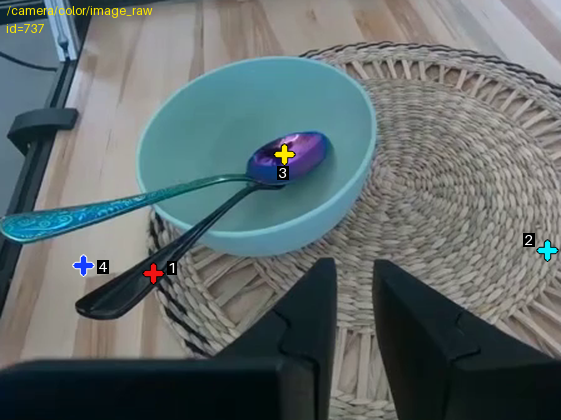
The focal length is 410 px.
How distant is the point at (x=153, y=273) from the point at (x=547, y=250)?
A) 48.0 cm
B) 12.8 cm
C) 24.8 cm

C

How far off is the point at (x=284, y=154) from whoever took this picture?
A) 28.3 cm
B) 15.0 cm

A

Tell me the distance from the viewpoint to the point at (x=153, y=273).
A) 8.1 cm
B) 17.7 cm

B

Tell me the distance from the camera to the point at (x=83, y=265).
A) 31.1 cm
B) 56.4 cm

A

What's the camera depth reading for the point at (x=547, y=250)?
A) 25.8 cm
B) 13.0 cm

A

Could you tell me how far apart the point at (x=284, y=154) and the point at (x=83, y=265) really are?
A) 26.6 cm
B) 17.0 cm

B

